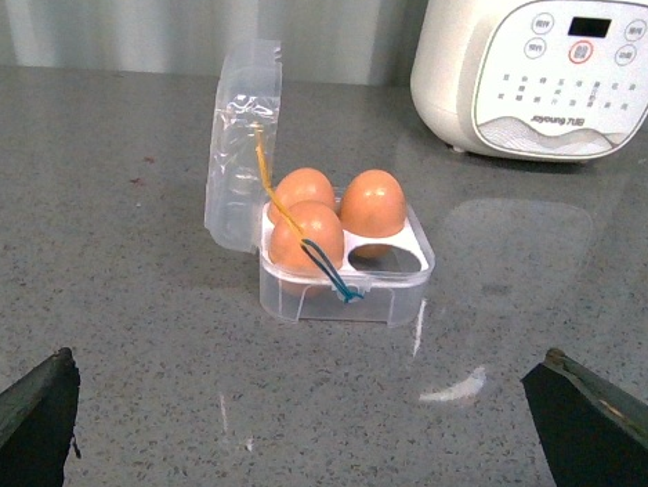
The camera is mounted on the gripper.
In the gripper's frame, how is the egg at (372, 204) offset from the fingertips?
Right by 2.5 inches, down by 2.8 inches, forward by 8.8 inches.

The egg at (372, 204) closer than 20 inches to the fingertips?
Yes.

